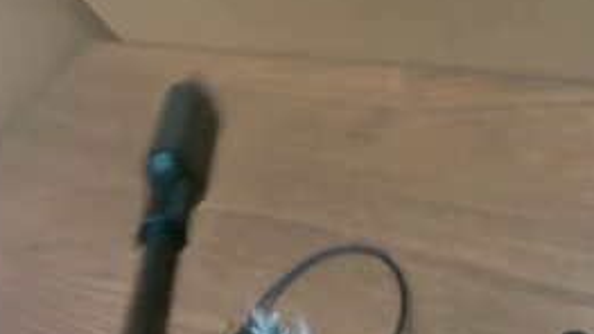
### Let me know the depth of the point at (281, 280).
I'd say 56.6 cm.

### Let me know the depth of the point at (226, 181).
I'd say 67.2 cm.

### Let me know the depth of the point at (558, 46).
I'd say 51.1 cm.

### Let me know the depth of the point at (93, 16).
I'd say 96.6 cm.

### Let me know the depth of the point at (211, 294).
I'd say 59.5 cm.

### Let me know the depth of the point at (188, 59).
I'd say 83.6 cm.

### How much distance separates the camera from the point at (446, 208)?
Depth: 52.4 cm.

